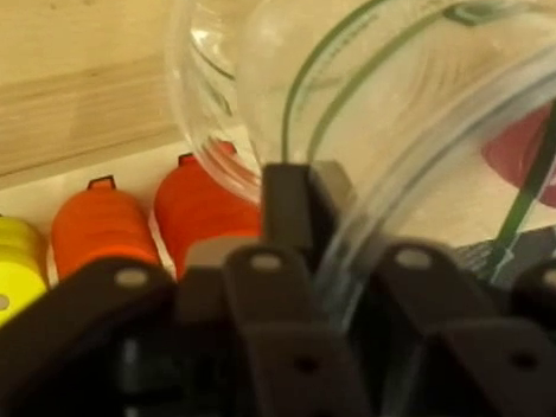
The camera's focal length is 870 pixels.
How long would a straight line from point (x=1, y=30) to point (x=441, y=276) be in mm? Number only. 206
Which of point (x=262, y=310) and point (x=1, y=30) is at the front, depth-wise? point (x=262, y=310)
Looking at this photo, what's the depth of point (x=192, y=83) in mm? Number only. 309
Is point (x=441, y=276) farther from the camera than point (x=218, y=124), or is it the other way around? point (x=218, y=124)
